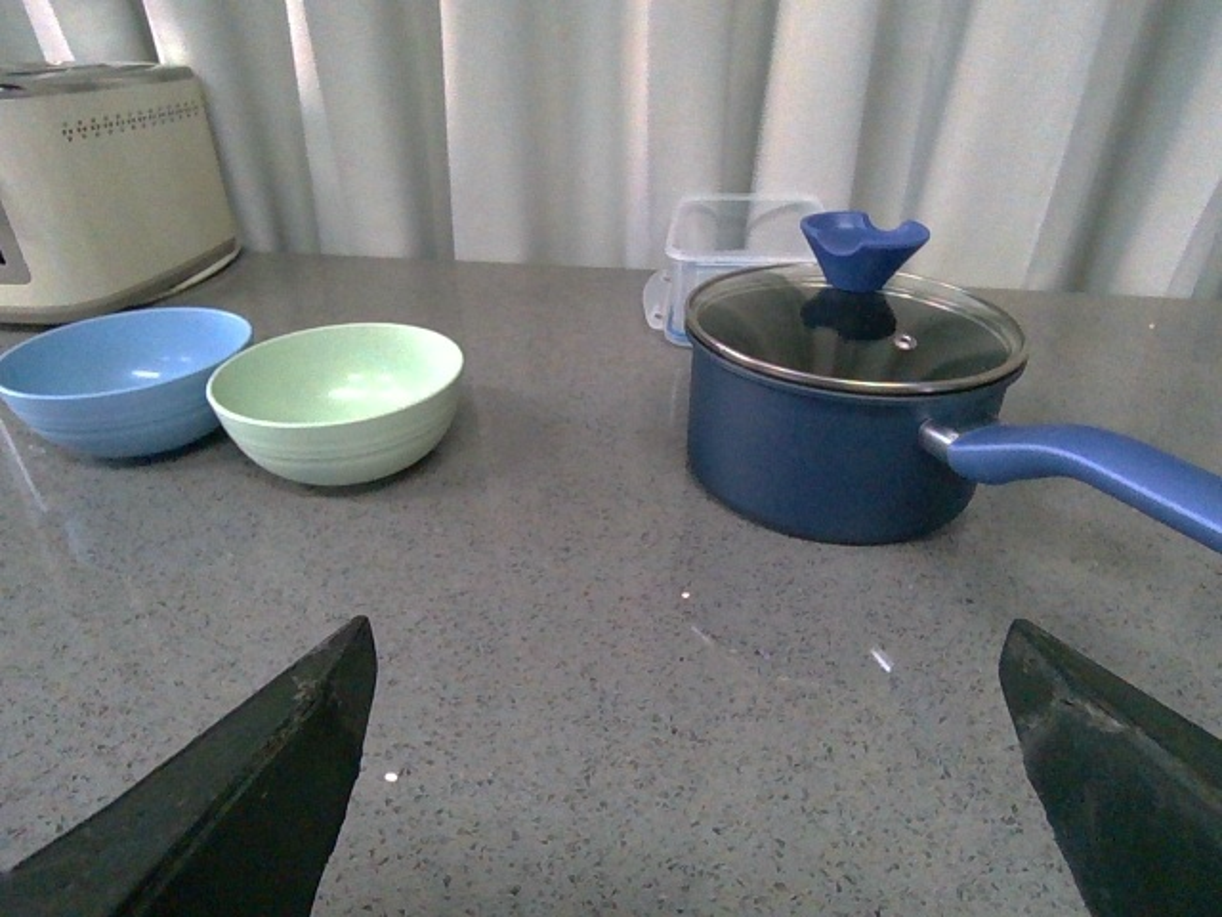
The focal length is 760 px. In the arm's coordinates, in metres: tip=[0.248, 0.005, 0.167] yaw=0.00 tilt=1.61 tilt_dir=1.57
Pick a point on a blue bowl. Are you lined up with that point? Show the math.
Blue bowl: pixel (100, 411)
Spot straight below the gripper: below the picture
Error right in the picture ≈ -0.281 m
Error up in the picture ≈ 0.288 m
Picture right, in the arm's axes = (cos(yaw), sin(yaw)) = (cos(0.00), sin(0.00)) = (1.000, 0.000)
Picture up, in the arm's axes = (-sin(yaw), cos(yaw)) = (0.000, 1.000)
Move = error right × picture right + error up × picture up = -0.281 × (1.000, 0.000) + 0.288 × (0.000, 1.000) = (-0.281, 0.288) m
Goal = tip + move = (0.248, 0.005) + (-0.281, 0.288) = (-0.033, 0.293) m
Length of the move = √((-0.281)² + 0.288²) = 0.402 m
Lined up (within 0.02 m)? 0.402 ≥ 0.02, so no
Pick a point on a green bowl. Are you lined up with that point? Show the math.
Green bowl: pixel (329, 405)
Spot straight below the gripper: below the picture
Error right in the picture ≈ -0.188 m
Error up in the picture ≈ 0.360 m
Picture right, in the arm's axes = (cos(yaw), sin(yaw)) = (cos(0.00), sin(0.00)) = (1.000, 0.000)
Picture up, in the arm's axes = (-sin(yaw), cos(yaw)) = (0.000, 1.000)
Move = error right × picture right + error up × picture up = -0.188 × (1.000, 0.000) + 0.360 × (0.000, 1.000) = (-0.188, 0.360) m
Goal = tip + move = (0.248, 0.005) + (-0.188, 0.360) = (0.060, 0.365) m
Length of the move = √((-0.188)² + 0.360²) = 0.406 m
Lined up (within 0.02 m)? 0.406 ≥ 0.02, so no
